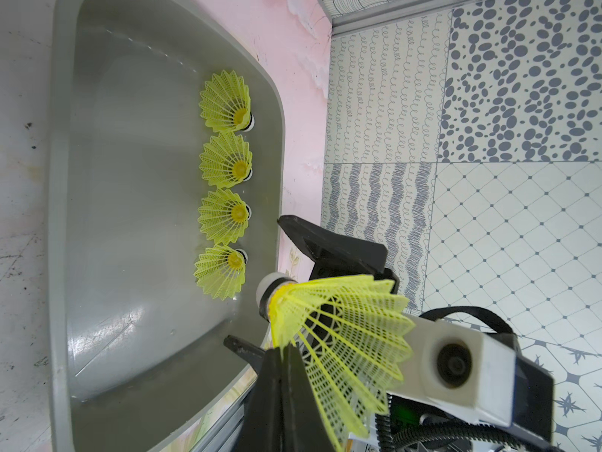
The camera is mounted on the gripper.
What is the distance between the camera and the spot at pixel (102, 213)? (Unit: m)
0.203m
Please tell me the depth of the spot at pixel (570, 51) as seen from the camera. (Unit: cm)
52.2cm
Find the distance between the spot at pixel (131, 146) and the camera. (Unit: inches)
8.6in
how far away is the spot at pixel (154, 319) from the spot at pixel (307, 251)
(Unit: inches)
7.3in
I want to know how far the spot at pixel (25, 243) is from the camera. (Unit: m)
0.163m
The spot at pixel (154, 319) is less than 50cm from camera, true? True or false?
true
